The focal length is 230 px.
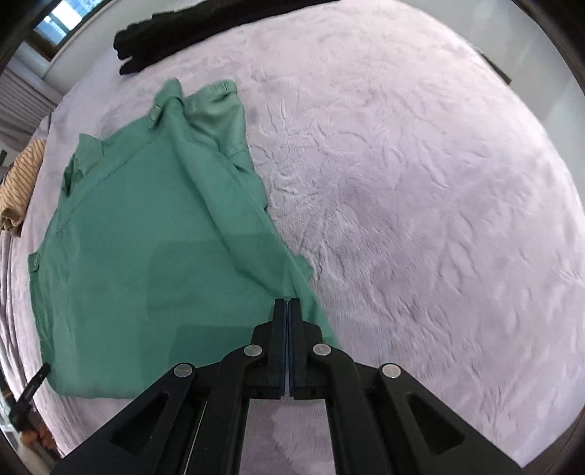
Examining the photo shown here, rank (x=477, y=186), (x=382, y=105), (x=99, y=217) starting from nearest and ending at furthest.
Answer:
(x=477, y=186), (x=382, y=105), (x=99, y=217)

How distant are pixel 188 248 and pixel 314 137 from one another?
11.7 centimetres

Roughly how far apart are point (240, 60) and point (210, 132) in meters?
0.118

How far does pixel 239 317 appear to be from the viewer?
0.428 feet

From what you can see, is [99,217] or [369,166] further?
[99,217]

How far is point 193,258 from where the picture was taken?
142 mm

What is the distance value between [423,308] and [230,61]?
0.301 m

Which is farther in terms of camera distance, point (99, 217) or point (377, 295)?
point (99, 217)

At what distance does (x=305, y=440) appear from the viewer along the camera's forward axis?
0.358 ft

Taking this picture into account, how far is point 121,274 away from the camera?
146 mm

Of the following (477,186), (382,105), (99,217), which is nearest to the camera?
(477,186)

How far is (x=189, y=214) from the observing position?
15.0 centimetres

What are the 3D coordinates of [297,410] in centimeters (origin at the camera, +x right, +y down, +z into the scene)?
(0.6, 10.2, 11.6)

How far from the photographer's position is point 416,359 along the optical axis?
0.104 meters

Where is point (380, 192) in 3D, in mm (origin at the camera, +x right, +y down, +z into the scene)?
(56, -35, 125)

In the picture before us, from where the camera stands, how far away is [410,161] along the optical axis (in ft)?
0.396

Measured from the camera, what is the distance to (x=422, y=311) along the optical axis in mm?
108

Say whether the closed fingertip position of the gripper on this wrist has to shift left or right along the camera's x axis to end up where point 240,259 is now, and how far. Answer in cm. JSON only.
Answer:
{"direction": "left", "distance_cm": 3.0}

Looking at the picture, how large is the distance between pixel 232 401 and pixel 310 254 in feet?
0.316

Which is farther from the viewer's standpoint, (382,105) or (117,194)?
(117,194)

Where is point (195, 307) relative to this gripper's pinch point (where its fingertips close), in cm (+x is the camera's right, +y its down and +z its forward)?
(-6.1, 0.1, 0.6)

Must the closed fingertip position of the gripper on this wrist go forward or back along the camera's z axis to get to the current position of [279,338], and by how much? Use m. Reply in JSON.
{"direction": "back", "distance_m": 0.044}

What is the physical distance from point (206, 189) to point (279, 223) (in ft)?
0.180

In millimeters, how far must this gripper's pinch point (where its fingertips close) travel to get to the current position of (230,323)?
38

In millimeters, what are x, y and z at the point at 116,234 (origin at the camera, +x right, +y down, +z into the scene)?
(-150, -13, 156)

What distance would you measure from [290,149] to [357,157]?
48 mm

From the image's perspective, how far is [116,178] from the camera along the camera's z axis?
0.172 metres
